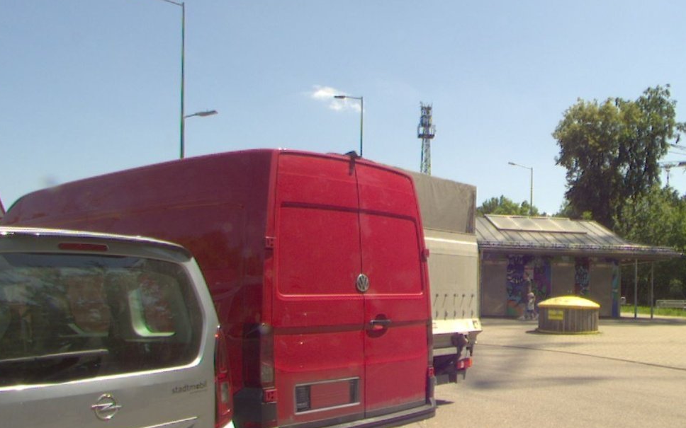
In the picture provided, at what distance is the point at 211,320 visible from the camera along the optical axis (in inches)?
164

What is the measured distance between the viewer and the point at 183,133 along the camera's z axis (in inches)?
1155

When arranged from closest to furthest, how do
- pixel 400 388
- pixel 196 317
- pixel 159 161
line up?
pixel 196 317 → pixel 400 388 → pixel 159 161

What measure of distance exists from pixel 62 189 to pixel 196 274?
3947mm

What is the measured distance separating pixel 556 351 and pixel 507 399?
722cm

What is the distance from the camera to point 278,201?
5.21 metres

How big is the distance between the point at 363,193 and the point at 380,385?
150cm

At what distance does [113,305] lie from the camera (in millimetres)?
4604

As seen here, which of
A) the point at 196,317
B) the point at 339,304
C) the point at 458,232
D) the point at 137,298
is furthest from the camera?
the point at 458,232

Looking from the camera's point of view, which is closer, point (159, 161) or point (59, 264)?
point (59, 264)

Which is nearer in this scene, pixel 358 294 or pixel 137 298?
pixel 137 298

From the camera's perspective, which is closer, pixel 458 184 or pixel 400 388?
pixel 400 388

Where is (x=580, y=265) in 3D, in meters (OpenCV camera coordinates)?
(10.12, 2.06, 28.62)

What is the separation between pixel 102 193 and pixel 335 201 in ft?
8.29

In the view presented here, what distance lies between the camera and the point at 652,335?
19.3 meters

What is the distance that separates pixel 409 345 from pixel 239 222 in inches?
68.6

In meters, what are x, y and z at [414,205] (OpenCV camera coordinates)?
(0.64, -0.07, 6.18)

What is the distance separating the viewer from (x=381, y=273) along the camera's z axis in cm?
574

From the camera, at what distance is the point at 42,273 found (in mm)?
3526

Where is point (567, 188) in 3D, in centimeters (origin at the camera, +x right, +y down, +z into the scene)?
(2064, -241, 6250)

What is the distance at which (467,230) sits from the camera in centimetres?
939

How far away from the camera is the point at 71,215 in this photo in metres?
7.29

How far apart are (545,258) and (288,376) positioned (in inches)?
995
